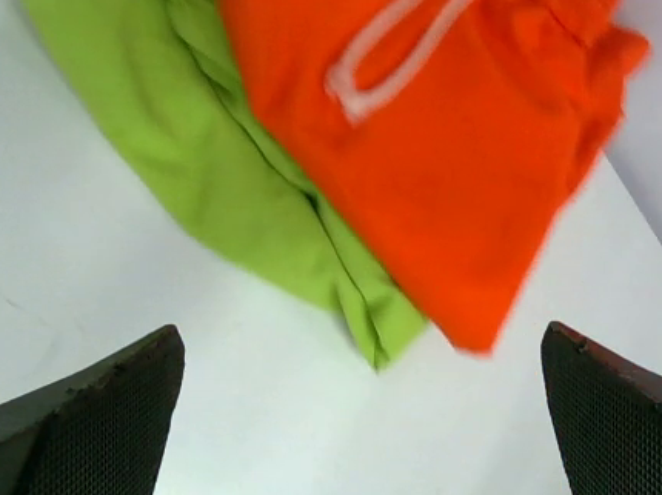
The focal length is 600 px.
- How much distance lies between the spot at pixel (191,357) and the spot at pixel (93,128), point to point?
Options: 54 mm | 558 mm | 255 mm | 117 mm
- 117 mm
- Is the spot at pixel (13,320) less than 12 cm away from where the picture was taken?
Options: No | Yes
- No
